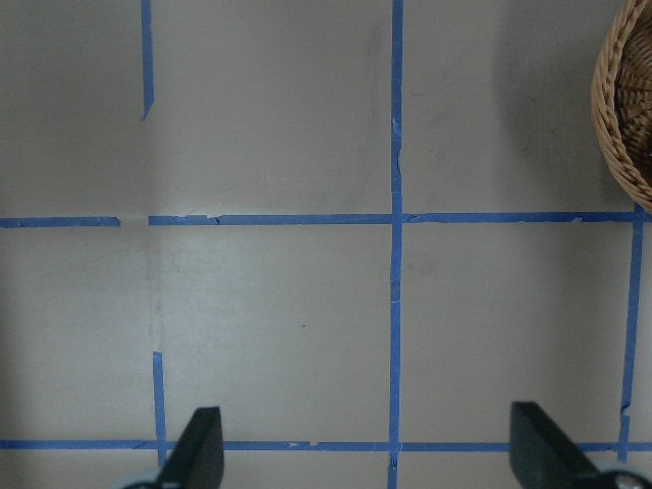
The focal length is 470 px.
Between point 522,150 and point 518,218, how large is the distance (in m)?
0.066

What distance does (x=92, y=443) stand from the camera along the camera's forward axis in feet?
1.648

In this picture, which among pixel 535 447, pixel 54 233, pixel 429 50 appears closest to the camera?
pixel 535 447

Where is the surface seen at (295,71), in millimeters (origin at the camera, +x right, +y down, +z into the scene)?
(-31, -165, 453)

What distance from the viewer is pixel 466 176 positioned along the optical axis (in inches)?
18.08

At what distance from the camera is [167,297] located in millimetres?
482

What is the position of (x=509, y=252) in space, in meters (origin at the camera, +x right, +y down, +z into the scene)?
(0.179, 0.007, 0.466)

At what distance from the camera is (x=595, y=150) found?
1.486ft

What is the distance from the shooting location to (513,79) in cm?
44.8

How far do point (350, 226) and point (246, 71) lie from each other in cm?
18.0

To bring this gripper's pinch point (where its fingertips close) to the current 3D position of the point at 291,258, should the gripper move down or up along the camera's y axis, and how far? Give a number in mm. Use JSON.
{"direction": "up", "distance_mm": 44}

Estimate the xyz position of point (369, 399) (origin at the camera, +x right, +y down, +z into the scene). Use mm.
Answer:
(42, 160, 487)

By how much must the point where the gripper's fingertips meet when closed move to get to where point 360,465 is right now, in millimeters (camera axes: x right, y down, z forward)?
(22, 173, 335)

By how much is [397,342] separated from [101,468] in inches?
13.54

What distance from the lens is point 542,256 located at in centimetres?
46.6

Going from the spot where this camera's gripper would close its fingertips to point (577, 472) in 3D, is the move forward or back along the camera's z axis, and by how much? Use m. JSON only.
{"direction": "back", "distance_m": 0.051}

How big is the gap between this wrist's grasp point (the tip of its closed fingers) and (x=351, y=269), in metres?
0.314

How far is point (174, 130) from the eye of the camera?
1.520 ft

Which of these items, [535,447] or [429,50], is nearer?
[535,447]

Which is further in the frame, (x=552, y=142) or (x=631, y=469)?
(x=631, y=469)

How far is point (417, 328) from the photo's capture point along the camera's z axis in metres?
0.477

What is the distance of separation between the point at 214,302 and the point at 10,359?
8.94 inches

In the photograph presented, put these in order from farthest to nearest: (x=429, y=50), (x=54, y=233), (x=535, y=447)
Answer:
1. (x=54, y=233)
2. (x=429, y=50)
3. (x=535, y=447)

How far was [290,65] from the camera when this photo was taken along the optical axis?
453 millimetres

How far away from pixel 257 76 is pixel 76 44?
17.8cm

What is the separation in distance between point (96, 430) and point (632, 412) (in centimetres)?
55.7

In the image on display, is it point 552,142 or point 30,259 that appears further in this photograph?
point 30,259
